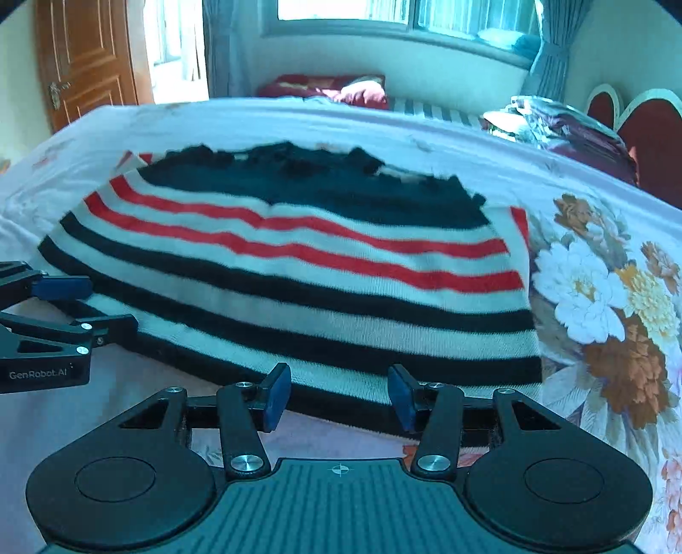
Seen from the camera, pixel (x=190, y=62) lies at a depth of 2766 mm.
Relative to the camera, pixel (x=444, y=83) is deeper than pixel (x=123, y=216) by 1226 mm.
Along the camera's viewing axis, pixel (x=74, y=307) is 192 mm out.
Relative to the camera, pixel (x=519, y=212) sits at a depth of 287 mm.
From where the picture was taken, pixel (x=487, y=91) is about 1454 mm away.
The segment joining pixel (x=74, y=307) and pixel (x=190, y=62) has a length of 4136 mm.
